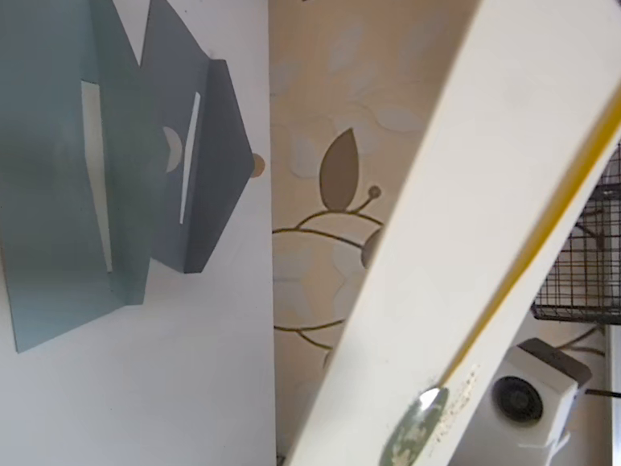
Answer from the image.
Report the depth value at the spot at pixel <538, 430>. Round it. Answer in a sentence.
The spot at pixel <538, 430> appears at a camera distance of 26 centimetres.
Report the depth value at the spot at pixel <80, 337>. Round it. Answer in a sentence.
The spot at pixel <80, 337> appears at a camera distance of 36 centimetres.
Report the depth value at the spot at pixel <80, 145>. Round it. Answer in a sentence.
The spot at pixel <80, 145> appears at a camera distance of 36 centimetres.
Report the depth value at the spot at pixel <114, 220>. Round it. Answer in a sentence.
The spot at pixel <114, 220> appears at a camera distance of 38 centimetres.
Report the depth value at the spot at pixel <600, 302>. Round it. Answer in a sentence.
The spot at pixel <600, 302> appears at a camera distance of 65 centimetres.
